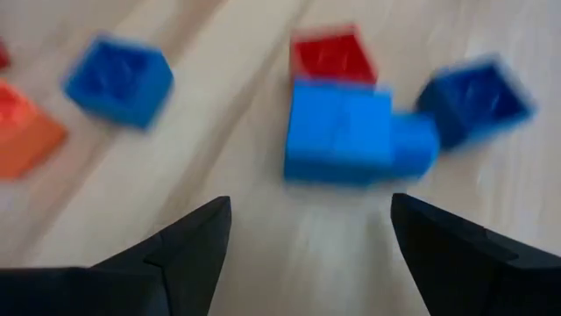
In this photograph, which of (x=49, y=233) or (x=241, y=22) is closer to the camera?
(x=49, y=233)

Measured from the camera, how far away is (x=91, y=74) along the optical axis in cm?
12.5

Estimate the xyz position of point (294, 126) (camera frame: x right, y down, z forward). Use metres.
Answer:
(0.005, -0.012, 0.108)

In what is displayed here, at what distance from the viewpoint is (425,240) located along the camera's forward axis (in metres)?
0.082

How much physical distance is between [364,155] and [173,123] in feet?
0.299

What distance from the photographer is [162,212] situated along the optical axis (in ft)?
0.392

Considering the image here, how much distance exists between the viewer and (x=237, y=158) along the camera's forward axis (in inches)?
5.15

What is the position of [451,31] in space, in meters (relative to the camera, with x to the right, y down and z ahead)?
(0.102, -0.077, 0.169)

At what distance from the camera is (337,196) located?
12.5 centimetres

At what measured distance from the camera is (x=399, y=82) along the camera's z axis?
0.152 meters

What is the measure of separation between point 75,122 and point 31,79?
4.0 centimetres

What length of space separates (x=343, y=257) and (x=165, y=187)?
81 millimetres

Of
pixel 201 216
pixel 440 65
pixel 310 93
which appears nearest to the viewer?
pixel 201 216

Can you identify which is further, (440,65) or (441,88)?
(440,65)

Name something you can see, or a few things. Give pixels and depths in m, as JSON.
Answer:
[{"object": "light blue brick", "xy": [337, 132], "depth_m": 0.106}, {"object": "red brick", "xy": [331, 53], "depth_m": 0.131}]

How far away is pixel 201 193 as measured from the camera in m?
0.124

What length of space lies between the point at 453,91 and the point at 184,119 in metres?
0.124

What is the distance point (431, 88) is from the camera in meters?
0.130
